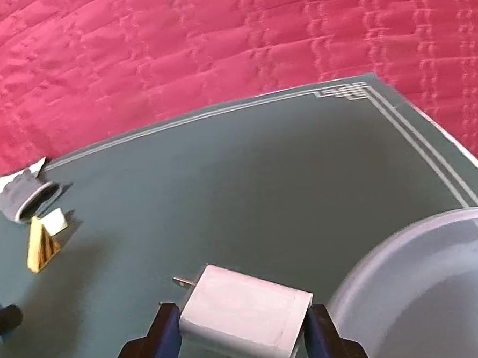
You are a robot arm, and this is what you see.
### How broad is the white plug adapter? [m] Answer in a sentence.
It's about 0.030 m across.

